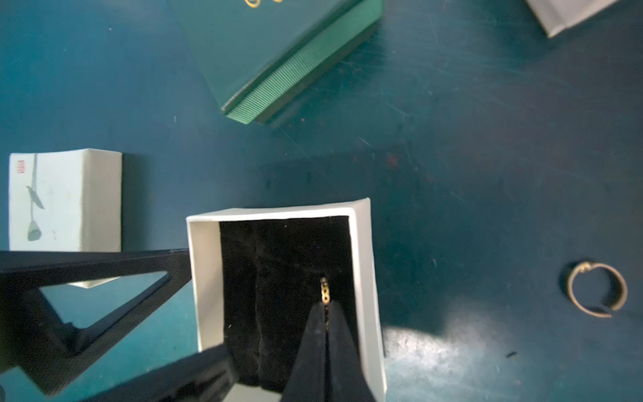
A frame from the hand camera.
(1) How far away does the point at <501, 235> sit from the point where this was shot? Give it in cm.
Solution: 10
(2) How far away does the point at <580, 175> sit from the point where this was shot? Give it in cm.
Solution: 10
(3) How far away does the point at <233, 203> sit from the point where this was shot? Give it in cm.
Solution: 14
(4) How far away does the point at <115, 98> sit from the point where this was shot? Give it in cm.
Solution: 17
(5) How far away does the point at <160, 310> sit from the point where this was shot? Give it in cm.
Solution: 16
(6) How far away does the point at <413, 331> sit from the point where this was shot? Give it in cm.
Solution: 11
